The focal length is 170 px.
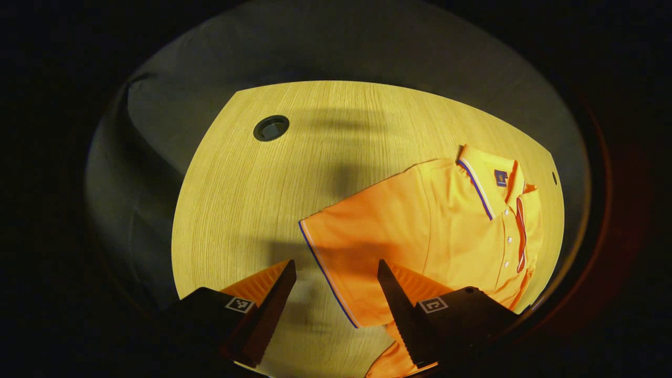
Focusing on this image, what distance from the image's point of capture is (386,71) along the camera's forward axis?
218 mm

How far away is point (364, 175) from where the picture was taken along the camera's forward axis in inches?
7.28

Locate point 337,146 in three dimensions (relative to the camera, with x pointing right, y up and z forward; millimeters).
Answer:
(3, 66, 198)

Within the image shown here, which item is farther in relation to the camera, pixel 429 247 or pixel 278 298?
pixel 429 247

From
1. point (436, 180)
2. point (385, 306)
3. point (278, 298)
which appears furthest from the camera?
point (436, 180)

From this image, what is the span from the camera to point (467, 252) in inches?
5.68

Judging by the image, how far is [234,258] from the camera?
15.9 cm

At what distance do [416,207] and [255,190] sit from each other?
0.185 metres

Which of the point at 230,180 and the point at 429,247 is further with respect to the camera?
the point at 230,180

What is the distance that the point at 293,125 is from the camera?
21.2cm

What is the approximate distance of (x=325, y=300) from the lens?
0.470 ft

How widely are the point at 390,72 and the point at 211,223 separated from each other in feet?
1.316

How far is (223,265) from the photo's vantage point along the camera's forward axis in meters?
0.155

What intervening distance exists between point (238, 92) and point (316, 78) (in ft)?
0.586

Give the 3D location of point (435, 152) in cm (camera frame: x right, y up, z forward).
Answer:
(13.5, 6.3, 19.2)

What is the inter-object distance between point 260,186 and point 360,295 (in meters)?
0.177

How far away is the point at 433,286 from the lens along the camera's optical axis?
0.085m
